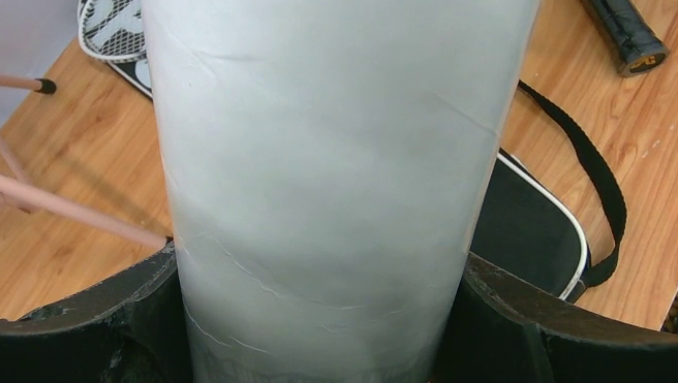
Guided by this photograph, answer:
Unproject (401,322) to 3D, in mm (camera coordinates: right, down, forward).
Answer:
(12, 24, 85)

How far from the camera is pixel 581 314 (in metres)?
0.080

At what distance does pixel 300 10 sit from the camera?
5.4cm

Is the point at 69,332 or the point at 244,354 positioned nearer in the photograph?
the point at 69,332

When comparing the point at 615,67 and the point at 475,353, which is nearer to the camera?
the point at 475,353

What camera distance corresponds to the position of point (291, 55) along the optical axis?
57mm

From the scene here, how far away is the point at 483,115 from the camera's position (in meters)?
0.069

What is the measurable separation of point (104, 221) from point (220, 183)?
327 millimetres

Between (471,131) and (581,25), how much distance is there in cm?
36.6

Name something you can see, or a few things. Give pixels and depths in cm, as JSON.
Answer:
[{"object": "long white tube", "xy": [330, 130], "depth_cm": 6.2}]

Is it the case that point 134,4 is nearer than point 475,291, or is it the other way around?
point 475,291

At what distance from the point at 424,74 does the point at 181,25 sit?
0.112 ft

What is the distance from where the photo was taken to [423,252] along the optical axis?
3.05 inches

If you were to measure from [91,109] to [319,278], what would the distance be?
542mm

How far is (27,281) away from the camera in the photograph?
44.5 cm

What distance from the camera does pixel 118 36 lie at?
523mm

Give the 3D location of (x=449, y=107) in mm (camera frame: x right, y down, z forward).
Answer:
(16, -12, 64)

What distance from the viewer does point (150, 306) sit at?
0.084m
